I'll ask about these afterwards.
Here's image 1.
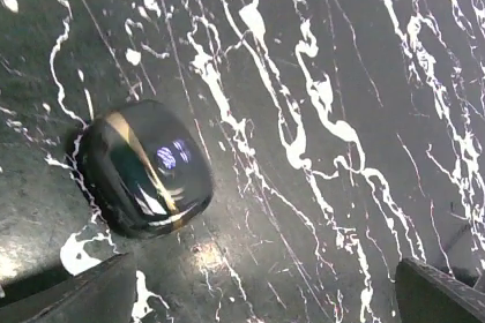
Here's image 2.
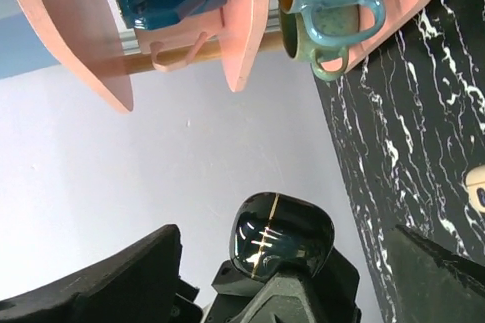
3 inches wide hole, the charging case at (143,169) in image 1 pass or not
Yes.
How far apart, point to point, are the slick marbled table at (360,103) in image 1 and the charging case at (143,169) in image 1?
Approximately 7 inches.
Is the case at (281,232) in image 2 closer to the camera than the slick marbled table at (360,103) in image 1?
Yes.
